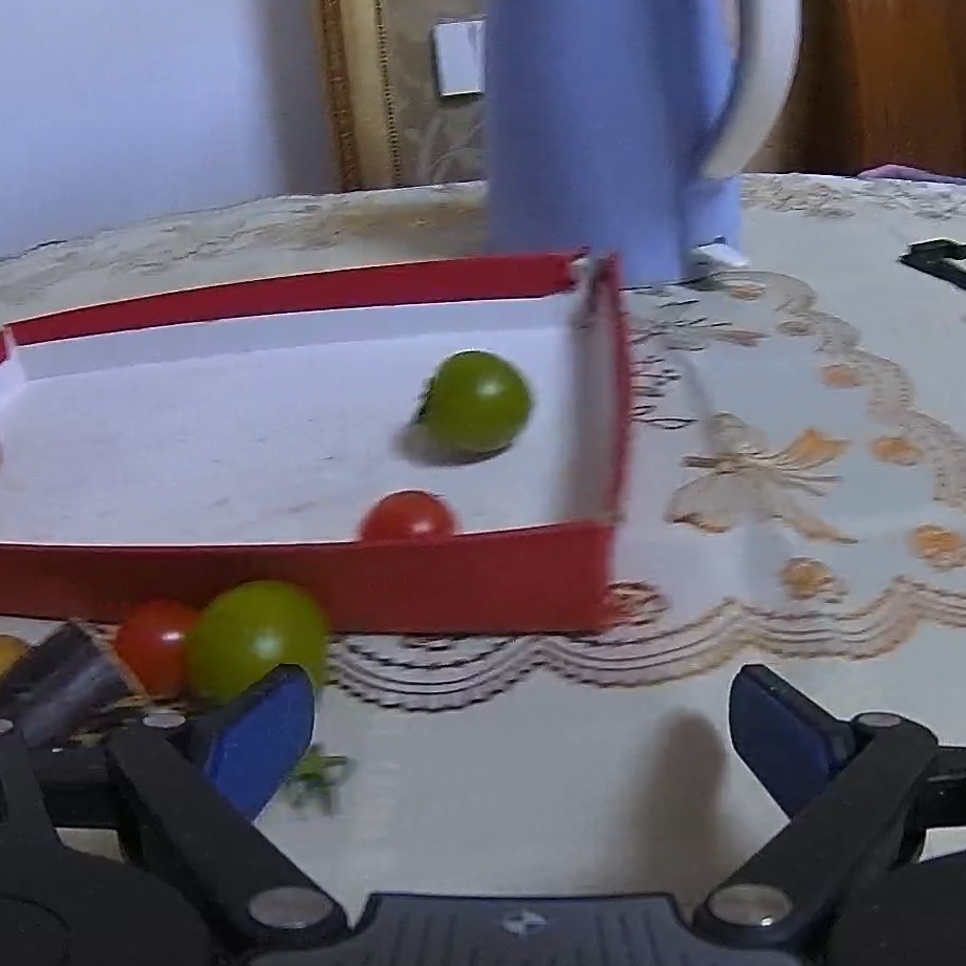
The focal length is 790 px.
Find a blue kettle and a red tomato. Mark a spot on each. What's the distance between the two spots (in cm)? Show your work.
Blue kettle: pixel (626, 114), depth ~ 34.4 cm
Red tomato: pixel (405, 512), depth ~ 20.3 cm
Offset across the image ~ 20.2 cm
Depth offset = 34.4 - 20.3 = 14.1 cm
Distance = sqrt(offset across the image**2 + depth offset**2) = sqrt(20.2**2 + 14.1**2) = 24.6 cm
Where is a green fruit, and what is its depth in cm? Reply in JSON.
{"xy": [259, 625], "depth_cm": 16.2}
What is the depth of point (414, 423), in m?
0.282
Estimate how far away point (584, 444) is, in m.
0.259
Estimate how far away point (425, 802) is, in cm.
15.6
